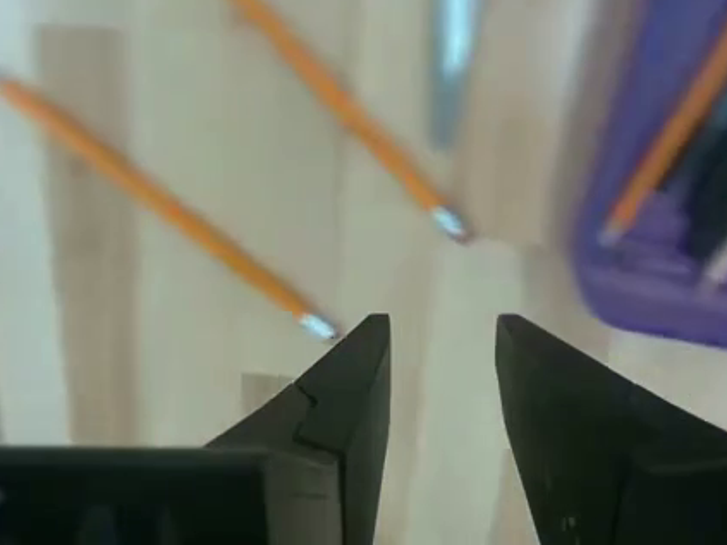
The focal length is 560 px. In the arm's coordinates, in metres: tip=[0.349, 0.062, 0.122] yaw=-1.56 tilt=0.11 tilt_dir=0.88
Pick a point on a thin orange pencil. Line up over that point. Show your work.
Thin orange pencil: pixel (722, 69)
Spot straight below the gripper: (442, 195)
Error right in the picture ~ 0.104 m
Error up in the picture ~ 0.051 m
Picture right, in the arm's axes = (cos(yaw), sin(yaw)) = (cos(-1.56), sin(-1.56)) = (0.011, -1.000)
Picture up, in the arm's axes = (-sin(yaw), cos(yaw)) = (1.000, 0.011)
Move = error right * picture right + error up * picture up = 0.104 * (0.011, -1.000) + 0.051 * (1.000, 0.011) = (0.052, -0.103) m
Goal = tip + move = (0.349, 0.062) + (0.052, -0.103) = (0.401, -0.041) m
Distance to move = sqrt(0.052**2 + (-0.103)**2) = 0.115 m
Lined up to begin with (within 0.02 m)? 0.115 >= 0.02, so no
